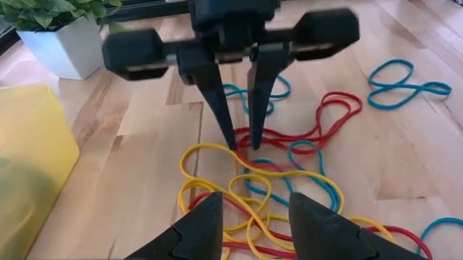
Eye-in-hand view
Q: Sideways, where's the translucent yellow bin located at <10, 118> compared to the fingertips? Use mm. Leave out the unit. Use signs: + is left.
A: 213
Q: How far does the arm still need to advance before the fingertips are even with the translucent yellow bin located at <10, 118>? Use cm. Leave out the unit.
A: 14.9
